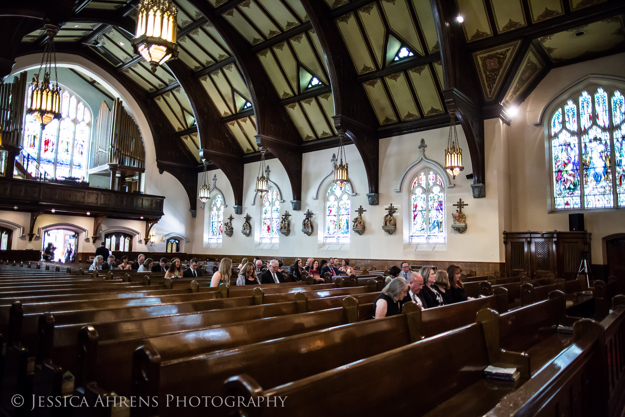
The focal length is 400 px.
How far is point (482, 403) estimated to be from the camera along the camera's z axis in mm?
2088

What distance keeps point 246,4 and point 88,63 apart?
8.97m

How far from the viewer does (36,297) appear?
12.0 feet

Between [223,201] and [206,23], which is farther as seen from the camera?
[223,201]

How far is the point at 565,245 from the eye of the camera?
10.1m

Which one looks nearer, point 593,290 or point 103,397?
point 103,397

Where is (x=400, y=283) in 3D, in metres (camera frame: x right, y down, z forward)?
(0.79, 0.67, 3.57)

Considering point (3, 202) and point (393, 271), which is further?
point (3, 202)

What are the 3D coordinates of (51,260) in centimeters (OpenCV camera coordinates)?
(-1013, 200, 1542)

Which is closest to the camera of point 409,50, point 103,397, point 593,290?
point 103,397

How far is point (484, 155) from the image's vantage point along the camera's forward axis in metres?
11.0

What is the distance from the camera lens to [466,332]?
2.37m

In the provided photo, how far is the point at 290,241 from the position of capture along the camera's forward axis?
15.6 m

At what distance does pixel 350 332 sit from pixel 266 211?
48.9 feet

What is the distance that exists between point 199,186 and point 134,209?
3477 millimetres

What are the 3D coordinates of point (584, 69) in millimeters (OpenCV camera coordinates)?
(7138, -3635, 10414)

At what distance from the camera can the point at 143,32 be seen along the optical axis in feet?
16.1

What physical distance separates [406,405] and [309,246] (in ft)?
43.3

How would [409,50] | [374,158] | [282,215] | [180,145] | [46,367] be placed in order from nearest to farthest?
[46,367] < [409,50] < [374,158] < [282,215] < [180,145]

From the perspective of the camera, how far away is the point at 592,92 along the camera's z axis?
10.4 metres

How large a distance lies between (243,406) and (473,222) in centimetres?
1112

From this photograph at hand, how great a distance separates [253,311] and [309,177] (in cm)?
1219

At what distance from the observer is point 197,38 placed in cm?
1328
